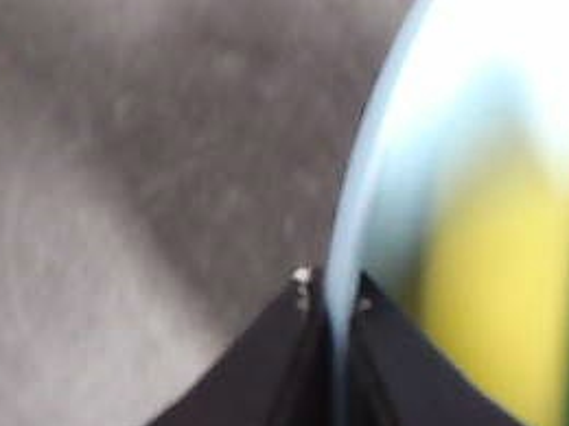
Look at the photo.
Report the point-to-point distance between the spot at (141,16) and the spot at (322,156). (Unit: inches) The distance is about 2.4 inches.
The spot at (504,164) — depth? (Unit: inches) Estimated at 6.2 inches.
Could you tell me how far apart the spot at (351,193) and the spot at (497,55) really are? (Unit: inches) approx 1.8 inches
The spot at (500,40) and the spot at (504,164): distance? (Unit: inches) Estimated: 0.8 inches.
